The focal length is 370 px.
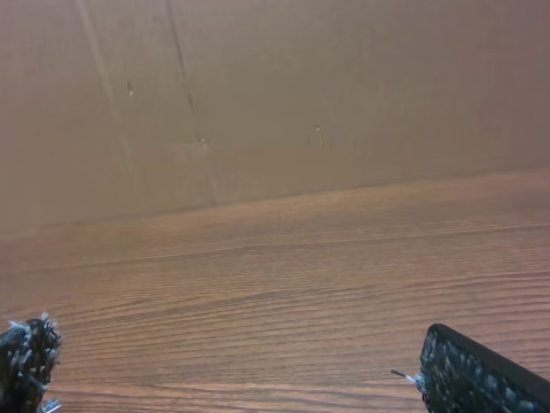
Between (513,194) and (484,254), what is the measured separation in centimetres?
15.7

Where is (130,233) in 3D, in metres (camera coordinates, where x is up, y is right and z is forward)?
(-0.046, -0.249, 0.620)

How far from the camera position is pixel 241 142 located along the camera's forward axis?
613 millimetres

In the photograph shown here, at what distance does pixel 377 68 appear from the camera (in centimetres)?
55.2

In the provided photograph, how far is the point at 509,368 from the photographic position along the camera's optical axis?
0.074m

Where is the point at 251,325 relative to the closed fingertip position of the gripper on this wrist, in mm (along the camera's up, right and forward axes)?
(-85, -16, 281)

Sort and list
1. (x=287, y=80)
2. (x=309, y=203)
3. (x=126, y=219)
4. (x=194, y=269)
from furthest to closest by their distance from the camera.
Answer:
(x=126, y=219)
(x=309, y=203)
(x=287, y=80)
(x=194, y=269)

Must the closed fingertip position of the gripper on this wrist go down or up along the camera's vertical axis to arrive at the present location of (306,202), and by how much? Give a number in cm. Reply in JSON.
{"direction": "up", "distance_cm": 4.1}

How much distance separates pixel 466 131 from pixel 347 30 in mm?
234

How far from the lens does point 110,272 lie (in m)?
0.510

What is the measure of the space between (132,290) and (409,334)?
32.6 centimetres

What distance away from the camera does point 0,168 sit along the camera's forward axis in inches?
26.18

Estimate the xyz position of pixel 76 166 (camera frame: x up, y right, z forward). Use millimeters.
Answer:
(73, -366, 653)

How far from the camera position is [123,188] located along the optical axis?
2.185 feet

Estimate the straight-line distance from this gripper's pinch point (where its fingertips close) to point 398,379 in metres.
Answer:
0.248

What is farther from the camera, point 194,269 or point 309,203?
point 309,203

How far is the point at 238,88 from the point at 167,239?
260 millimetres

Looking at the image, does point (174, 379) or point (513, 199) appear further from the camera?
point (513, 199)

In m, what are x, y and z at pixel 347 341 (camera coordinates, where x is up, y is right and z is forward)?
(-0.120, 0.064, 0.338)

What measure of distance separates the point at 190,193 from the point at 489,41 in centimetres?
50.4

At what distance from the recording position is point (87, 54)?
0.570 meters

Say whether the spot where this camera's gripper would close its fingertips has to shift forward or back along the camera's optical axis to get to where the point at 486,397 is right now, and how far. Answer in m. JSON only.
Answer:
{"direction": "back", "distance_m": 0.018}

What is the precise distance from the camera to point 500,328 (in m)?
0.328

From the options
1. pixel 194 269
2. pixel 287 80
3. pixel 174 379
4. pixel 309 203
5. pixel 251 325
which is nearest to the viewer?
pixel 174 379

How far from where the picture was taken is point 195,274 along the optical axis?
0.473 m

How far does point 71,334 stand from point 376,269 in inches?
13.83

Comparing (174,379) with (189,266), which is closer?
(174,379)
